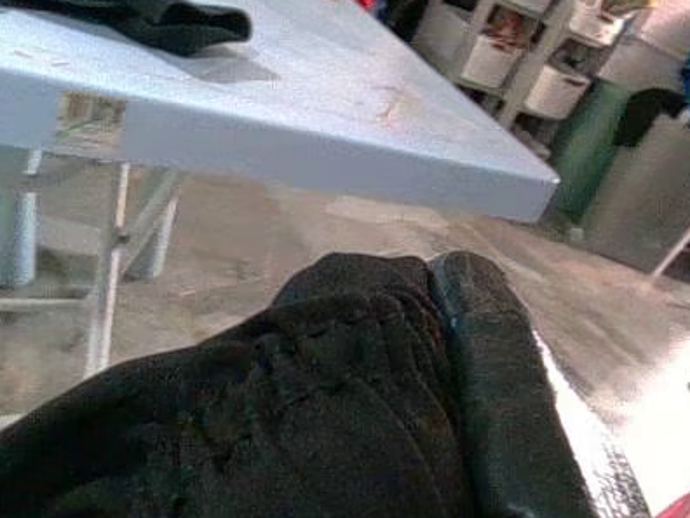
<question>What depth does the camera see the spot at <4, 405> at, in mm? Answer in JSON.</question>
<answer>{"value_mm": 1047}</answer>
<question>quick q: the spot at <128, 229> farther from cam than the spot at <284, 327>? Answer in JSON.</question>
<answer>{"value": true}</answer>
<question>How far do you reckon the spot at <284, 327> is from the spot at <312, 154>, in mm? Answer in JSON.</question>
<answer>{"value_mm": 412}</answer>
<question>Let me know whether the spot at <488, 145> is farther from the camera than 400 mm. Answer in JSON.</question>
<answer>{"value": true}</answer>
